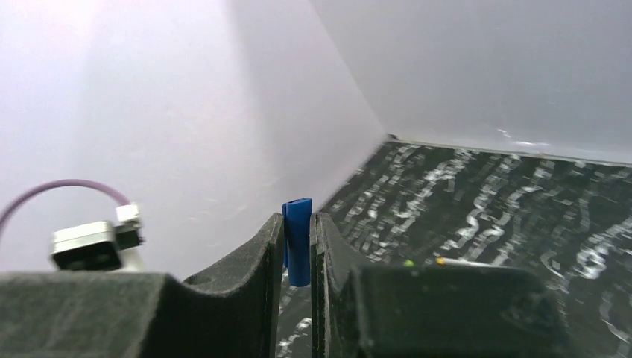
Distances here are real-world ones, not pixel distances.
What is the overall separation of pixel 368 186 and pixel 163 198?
47.8cm

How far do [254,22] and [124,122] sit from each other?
355 mm

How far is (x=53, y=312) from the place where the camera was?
0.032m

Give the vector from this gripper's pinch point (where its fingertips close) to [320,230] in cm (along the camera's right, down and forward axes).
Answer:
(1.0, 0.0, -3.2)

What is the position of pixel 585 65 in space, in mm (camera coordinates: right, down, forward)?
(378, -165, 449)

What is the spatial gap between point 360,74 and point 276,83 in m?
0.231

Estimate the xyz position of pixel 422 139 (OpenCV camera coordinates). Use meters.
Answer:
(0.273, -0.111, 0.827)

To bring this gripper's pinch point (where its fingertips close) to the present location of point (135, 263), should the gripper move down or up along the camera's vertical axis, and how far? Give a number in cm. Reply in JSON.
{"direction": "down", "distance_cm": 5.3}

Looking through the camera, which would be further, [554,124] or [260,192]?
[260,192]

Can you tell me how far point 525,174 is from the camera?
1.856ft

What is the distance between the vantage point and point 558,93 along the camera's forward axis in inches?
19.82

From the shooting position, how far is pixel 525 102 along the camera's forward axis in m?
0.555

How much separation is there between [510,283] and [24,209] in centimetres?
80.0

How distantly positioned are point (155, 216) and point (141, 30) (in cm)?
38.3

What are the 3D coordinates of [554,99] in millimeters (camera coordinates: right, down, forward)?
(383, -133, 513)

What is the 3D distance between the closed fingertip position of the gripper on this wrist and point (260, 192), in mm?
675

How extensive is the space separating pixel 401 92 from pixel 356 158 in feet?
0.725

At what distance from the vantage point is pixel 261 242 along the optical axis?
105 millimetres

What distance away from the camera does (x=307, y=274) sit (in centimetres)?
14.8

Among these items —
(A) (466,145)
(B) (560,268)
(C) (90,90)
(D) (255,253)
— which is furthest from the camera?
(A) (466,145)

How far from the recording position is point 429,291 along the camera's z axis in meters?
0.033

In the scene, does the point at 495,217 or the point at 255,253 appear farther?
the point at 495,217

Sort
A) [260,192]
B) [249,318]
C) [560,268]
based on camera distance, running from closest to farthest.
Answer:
[249,318]
[560,268]
[260,192]

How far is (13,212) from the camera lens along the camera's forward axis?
59.1 centimetres

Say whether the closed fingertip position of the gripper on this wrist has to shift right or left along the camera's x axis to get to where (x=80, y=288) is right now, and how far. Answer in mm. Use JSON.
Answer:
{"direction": "left", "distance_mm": 17}

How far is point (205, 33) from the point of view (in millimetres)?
685
